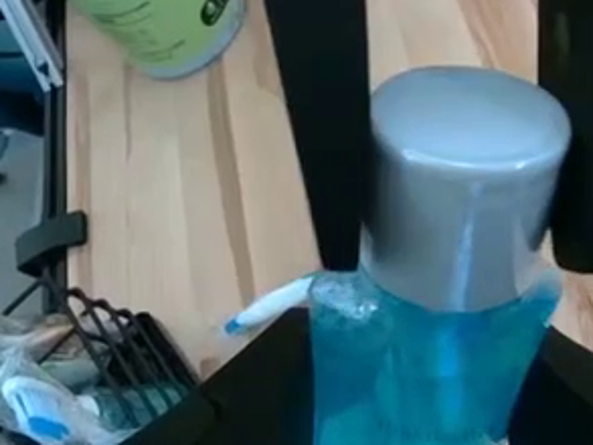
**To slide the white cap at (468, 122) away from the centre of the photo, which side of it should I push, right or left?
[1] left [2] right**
1

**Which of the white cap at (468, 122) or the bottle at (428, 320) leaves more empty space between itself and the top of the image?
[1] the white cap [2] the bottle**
2

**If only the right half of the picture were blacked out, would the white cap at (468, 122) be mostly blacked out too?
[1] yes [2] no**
1

